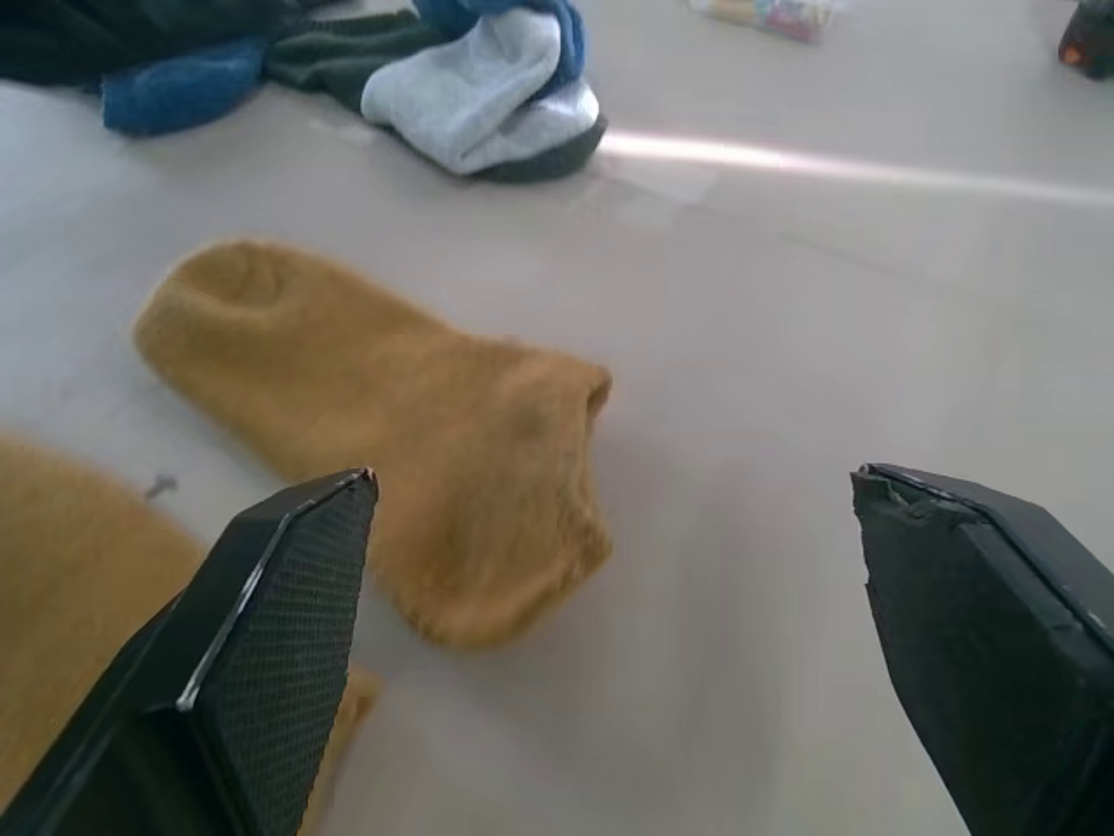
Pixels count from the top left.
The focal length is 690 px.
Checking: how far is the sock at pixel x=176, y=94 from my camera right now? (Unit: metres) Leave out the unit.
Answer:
0.294
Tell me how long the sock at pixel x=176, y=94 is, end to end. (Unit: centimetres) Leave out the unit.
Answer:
6.8
